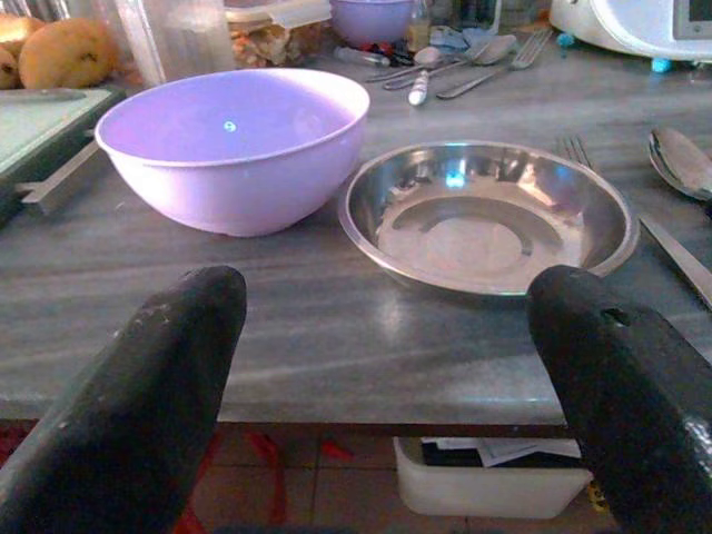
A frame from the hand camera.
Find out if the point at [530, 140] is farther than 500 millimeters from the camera No
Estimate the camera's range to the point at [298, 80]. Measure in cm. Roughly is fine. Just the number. 28
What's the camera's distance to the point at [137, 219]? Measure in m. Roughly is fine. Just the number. 0.27
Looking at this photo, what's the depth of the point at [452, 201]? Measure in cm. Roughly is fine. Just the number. 26
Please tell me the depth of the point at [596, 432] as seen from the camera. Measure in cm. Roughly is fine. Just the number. 7
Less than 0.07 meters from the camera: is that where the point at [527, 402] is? No
